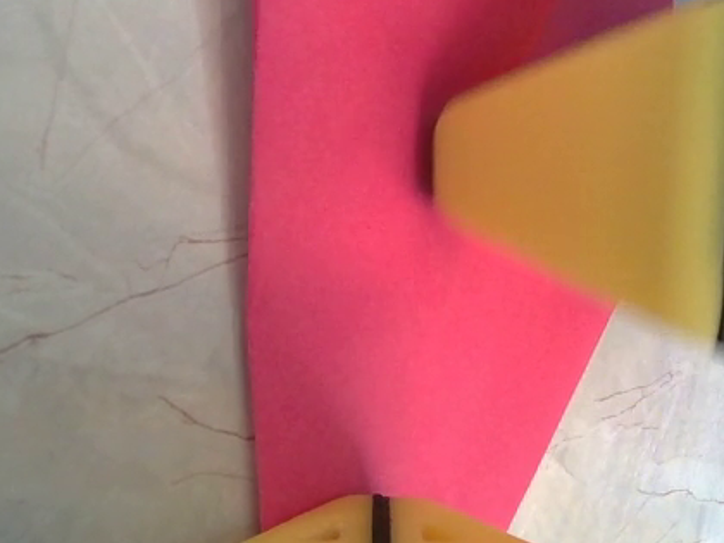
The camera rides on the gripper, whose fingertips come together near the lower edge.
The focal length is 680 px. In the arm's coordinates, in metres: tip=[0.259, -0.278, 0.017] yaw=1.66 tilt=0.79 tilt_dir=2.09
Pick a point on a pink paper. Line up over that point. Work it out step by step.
Pink paper: pixel (418, 359)
Going straight down, the gripper lands at: (364, 526)
Offset right in the image: about 0.008 m
Offset up in the image: about 0.023 m
Image right, in the arm's axes = (cos(yaw), sin(yaw)) = (cos(1.66), sin(1.66)) = (-0.089, 0.996)
Image up, in the arm's axes = (-sin(yaw), cos(yaw)) = (-0.996, -0.089)
Move = offset right * image right + offset up * image up = 0.008 * (-0.089, 0.996) + 0.023 * (-0.996, -0.089) = (-0.024, 0.006) m
Goal = tip + move = (0.259, -0.278) + (-0.024, 0.006) = (0.235, -0.272) m
Distance to move = sqrt((-0.024)^2 + 0.006^2) = 0.025 m
Lined up before moving (within 0.02 m)? 0.025 >= 0.02, so no
